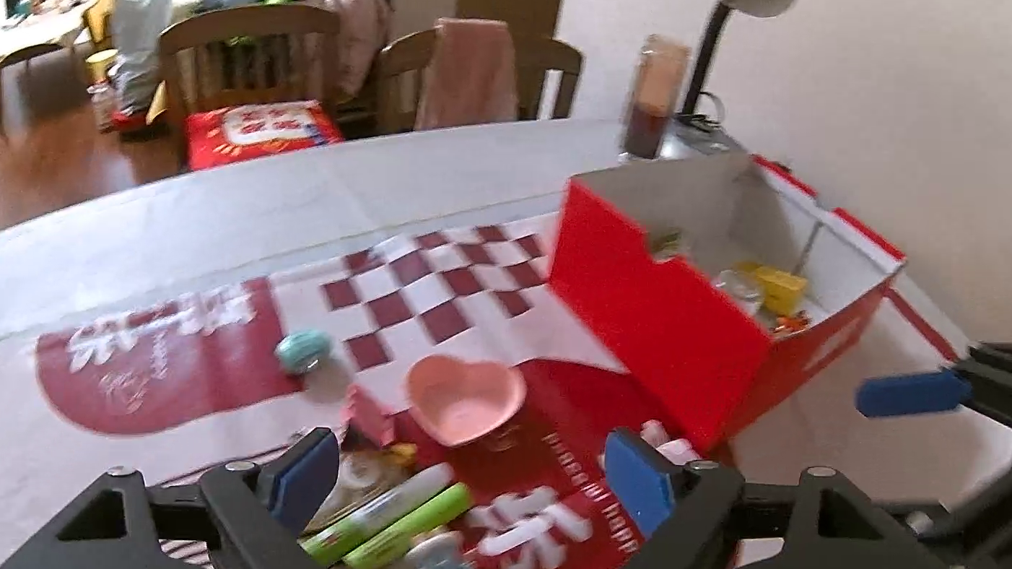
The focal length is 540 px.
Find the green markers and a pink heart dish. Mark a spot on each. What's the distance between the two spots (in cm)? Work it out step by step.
Green markers: at (410, 524), depth ~ 28.0 cm
Pink heart dish: at (466, 401), depth ~ 35.9 cm
Difference across the image ~ 6.5 cm
Depth difference = 35.9 - 28.0 = 7.9 cm
Distance = sqrt(difference across the image**2 + depth difference**2) = sqrt(6.5**2 + 7.9**2) = 10.2 cm
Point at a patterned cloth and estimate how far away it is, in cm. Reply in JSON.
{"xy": [190, 375], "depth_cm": 34.7}
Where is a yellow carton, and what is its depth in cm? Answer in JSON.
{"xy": [780, 283], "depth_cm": 44.1}
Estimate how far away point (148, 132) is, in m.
2.07
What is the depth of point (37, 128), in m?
2.08
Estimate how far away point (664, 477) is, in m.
0.10
